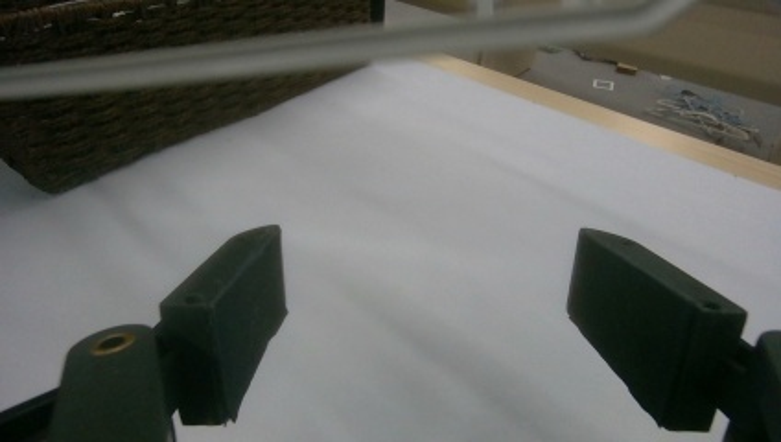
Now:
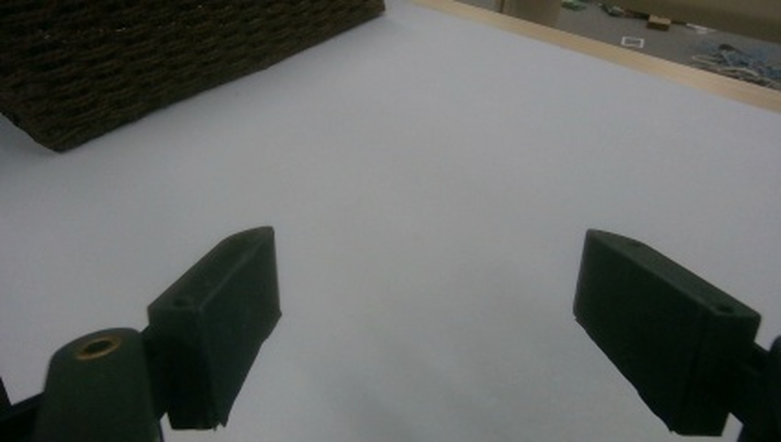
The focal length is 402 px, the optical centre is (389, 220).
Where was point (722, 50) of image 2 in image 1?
[684, 95]
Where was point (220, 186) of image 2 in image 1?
[211, 233]
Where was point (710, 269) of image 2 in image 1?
hidden
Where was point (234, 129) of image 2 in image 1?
[226, 175]
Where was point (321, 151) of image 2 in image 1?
[309, 200]
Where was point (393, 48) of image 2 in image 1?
[378, 99]
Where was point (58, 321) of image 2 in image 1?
[49, 368]
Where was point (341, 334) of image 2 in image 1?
[326, 381]
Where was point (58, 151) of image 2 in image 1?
[51, 194]
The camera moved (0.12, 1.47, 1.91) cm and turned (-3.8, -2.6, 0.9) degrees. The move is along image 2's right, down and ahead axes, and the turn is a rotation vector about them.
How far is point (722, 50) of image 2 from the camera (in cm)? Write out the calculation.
In image 1: (684, 95)
Lens distortion: small
Without the rotation = (684, 95) rotated by (3.8, 2.6, -0.9) degrees = (718, 55)
Disparity in y = 55 - 50 = 5 px, too small to triangulate
Depth ≈ 174.5 cm
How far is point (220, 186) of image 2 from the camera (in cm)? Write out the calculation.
In image 1: (211, 233)
Lens distortion: small
Without the rotation = (211, 233) rotated by (3.8, 2.6, -0.9) degrees = (232, 209)
Disparity in y = 209 - 186 = 23 px
Pixels from centre = 209 - 220 = -11 px
Depth = (focal length * move down - pixels from centre * move ahead) / disparity = (402 * 1.47 - (-11) * 1.91) / 23 = (590.94 - (-21.01)) / 23 = 611.95 / 23 = 26.6 cm
